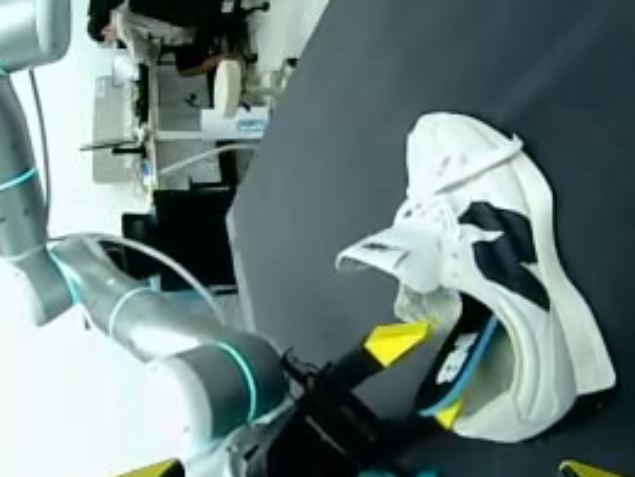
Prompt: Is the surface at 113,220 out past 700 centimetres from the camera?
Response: Nope

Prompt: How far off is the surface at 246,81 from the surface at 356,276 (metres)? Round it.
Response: Approximately 2.87 metres.

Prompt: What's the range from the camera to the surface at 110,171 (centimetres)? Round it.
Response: Approximately 355 centimetres.

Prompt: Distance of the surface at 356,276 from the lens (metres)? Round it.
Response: I'd say 0.68 metres.

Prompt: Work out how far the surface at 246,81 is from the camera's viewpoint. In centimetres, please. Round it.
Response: Looks like 329 centimetres.

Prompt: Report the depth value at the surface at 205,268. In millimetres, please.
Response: It's about 2148 millimetres away.

